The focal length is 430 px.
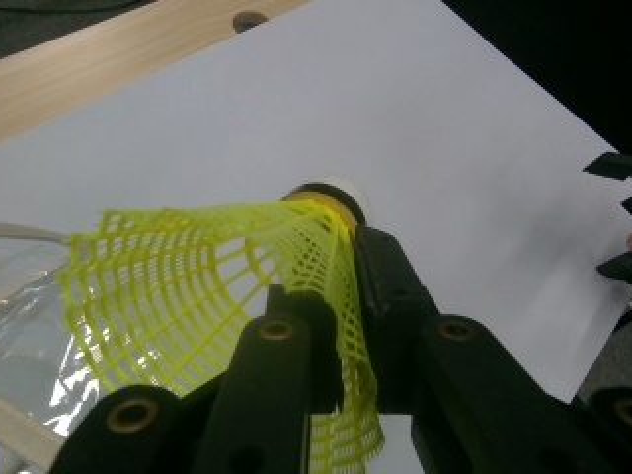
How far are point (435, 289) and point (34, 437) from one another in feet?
1.136

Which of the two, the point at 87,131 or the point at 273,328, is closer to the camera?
the point at 273,328

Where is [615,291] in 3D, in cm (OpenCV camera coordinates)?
(31.8, 5.8, 46.5)

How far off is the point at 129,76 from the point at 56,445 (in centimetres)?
40.8

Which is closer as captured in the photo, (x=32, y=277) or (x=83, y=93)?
(x=32, y=277)

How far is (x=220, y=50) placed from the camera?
456 mm

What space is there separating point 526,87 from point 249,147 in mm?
383

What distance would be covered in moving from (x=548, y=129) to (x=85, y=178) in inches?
20.67

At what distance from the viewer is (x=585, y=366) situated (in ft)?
1.375

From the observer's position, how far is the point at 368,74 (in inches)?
19.72

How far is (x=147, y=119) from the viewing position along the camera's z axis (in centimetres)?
39.9

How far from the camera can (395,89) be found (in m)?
0.502

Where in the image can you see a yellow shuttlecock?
(218, 287)

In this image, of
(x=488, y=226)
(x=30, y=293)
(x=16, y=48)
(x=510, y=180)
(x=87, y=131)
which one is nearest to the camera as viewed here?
(x=30, y=293)

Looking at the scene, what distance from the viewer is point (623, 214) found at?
51.4cm

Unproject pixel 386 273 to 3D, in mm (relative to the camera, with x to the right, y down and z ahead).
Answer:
(14, 7, 88)

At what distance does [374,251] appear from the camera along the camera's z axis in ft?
0.326

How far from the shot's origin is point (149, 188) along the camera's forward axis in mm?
372
